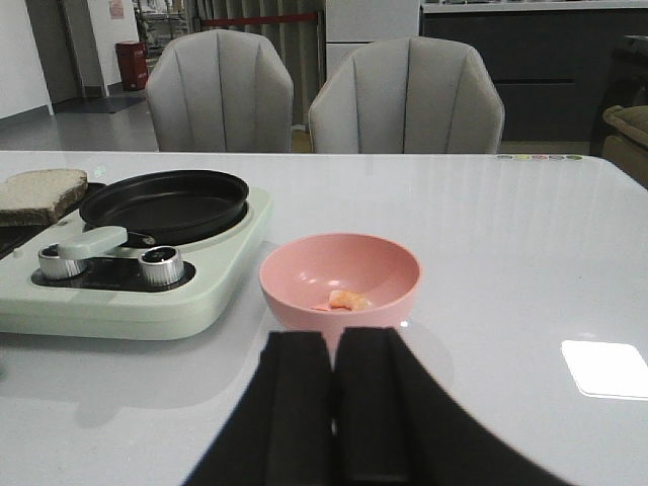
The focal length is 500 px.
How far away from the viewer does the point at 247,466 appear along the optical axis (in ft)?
0.231

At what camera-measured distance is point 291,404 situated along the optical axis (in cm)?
8.5

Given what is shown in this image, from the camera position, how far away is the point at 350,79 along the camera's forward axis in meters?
1.292

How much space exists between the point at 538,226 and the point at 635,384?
27.6cm

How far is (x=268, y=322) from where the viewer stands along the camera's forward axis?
0.436 m

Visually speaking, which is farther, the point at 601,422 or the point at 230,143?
the point at 230,143

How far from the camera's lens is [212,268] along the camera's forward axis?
1.337ft

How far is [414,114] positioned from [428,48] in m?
0.169

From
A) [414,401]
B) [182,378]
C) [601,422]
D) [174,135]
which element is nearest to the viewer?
[414,401]

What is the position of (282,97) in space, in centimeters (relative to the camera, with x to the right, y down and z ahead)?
(-12.7, -44.3, 165.7)

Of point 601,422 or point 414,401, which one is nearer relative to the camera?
point 414,401

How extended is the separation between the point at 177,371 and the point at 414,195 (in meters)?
0.435

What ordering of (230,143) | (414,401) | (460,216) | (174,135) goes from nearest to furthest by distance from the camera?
(414,401) → (460,216) → (174,135) → (230,143)

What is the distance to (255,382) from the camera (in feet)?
0.303

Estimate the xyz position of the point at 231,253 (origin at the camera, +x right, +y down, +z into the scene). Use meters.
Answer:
(-0.078, 0.019, 0.431)

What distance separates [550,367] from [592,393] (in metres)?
0.033

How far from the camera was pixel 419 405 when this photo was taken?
8.2 cm

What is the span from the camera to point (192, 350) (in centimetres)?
40.5

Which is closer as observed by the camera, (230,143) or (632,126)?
(632,126)

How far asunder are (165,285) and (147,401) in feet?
0.277

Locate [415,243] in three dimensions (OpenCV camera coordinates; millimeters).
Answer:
(109, 14, 573)

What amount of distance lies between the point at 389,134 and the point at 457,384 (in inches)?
40.68

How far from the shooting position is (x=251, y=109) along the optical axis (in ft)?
5.759
